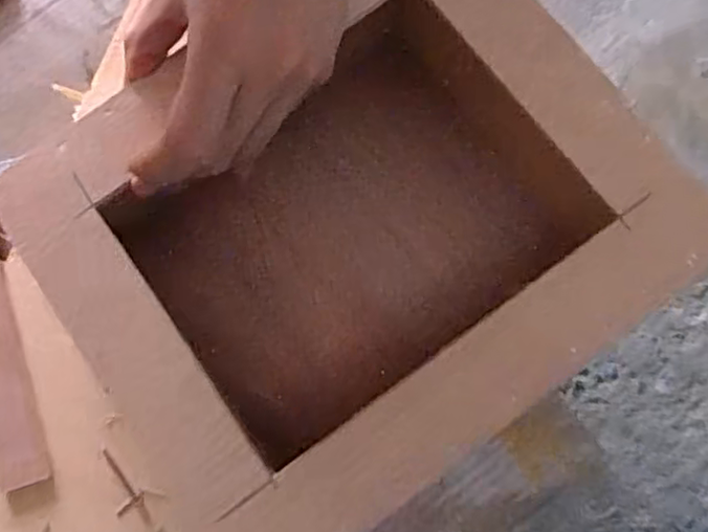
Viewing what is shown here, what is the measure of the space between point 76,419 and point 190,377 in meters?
0.16

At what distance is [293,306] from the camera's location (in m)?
0.41

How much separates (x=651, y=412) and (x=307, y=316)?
36.99 inches

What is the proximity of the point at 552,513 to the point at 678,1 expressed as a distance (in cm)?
91.3

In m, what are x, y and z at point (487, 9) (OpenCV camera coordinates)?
(0.060, -0.116, 0.303)

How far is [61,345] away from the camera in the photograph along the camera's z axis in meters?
0.41

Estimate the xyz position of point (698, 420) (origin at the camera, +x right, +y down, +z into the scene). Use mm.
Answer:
(543, 240, 1172)

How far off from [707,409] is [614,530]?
0.803 ft

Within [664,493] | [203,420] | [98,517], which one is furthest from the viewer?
[664,493]

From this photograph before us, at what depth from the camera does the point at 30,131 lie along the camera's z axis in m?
0.42

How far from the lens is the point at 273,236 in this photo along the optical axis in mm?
411

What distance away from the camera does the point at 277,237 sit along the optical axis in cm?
41.2

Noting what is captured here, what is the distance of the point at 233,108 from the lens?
248 millimetres

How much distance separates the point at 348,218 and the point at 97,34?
208 millimetres

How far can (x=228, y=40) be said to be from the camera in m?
0.24

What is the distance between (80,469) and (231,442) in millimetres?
167

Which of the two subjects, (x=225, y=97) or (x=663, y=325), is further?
(x=663, y=325)

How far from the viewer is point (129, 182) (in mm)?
292

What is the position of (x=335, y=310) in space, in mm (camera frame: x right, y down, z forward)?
(-12, 25, 411)

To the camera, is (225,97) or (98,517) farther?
(98,517)

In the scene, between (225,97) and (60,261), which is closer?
(225,97)

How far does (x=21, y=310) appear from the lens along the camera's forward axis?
0.41 m

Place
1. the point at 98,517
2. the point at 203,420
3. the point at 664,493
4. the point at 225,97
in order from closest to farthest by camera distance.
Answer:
the point at 225,97, the point at 203,420, the point at 98,517, the point at 664,493
